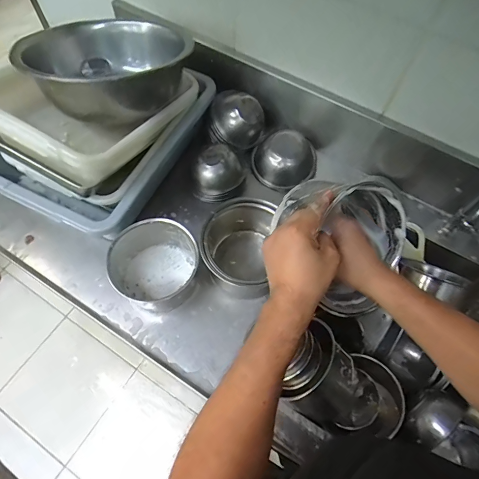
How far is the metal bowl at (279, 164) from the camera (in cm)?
89.0
